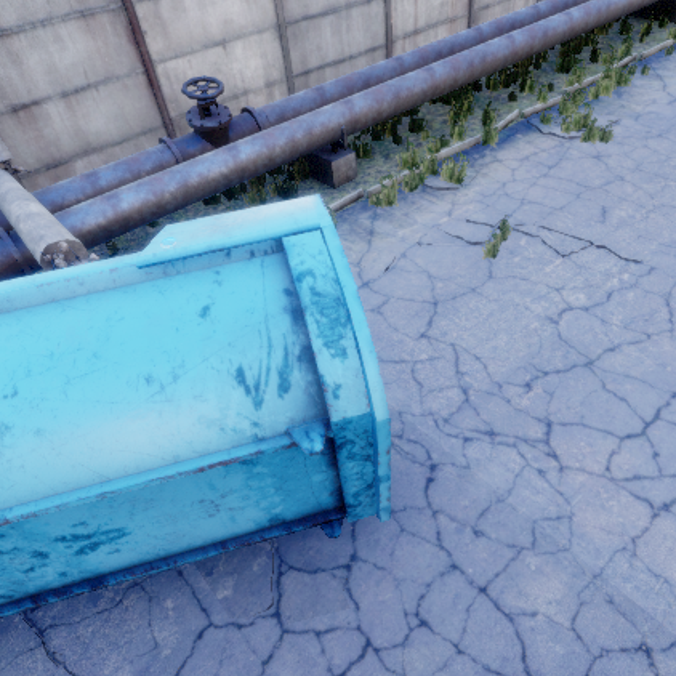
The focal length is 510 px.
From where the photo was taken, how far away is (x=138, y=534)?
3.74 m

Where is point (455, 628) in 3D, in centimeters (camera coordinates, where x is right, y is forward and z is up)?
(100, 407, -248)

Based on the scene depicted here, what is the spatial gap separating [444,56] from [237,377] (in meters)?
10.6

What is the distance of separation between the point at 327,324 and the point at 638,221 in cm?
716

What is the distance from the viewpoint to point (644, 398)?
18.5ft

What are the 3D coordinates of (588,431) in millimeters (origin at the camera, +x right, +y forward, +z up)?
(2731, 5388, -1041)

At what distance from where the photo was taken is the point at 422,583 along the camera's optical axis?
4.38 m

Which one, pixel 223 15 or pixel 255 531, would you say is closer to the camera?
pixel 255 531

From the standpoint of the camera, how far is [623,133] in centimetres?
1045

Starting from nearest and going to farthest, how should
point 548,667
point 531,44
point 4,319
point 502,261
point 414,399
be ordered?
point 4,319 → point 548,667 → point 414,399 → point 502,261 → point 531,44

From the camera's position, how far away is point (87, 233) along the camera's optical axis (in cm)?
746

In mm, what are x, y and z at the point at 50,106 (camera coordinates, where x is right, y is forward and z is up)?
(-4774, 9226, 3778)

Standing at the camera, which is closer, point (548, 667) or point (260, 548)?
point (548, 667)

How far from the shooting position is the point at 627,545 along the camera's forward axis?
443cm

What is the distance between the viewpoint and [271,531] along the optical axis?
4205mm

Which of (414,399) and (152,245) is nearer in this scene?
(152,245)

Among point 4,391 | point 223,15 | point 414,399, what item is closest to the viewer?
point 4,391

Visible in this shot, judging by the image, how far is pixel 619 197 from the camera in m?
8.75

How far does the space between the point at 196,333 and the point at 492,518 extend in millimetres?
3336

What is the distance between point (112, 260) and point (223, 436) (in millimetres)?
1374

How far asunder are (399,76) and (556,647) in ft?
34.2

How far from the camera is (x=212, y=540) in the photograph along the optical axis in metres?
4.12

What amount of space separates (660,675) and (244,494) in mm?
3540
